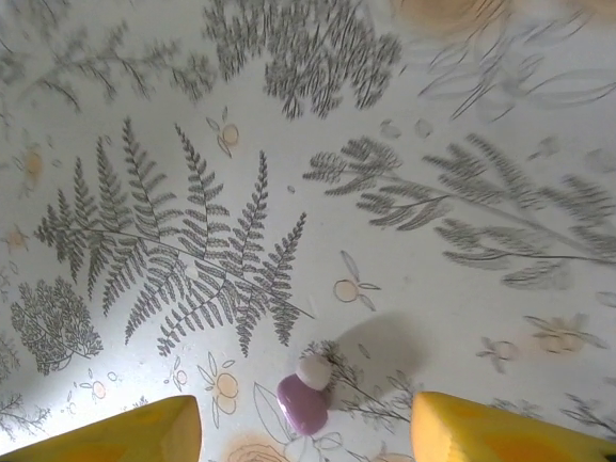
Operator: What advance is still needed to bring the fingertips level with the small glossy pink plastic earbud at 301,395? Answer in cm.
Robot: 3.9 centimetres
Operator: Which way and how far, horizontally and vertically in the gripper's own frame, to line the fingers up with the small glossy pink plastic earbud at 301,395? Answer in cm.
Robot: left by 0.1 centimetres and down by 3.1 centimetres
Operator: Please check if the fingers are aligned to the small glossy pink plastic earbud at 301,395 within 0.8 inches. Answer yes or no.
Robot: no
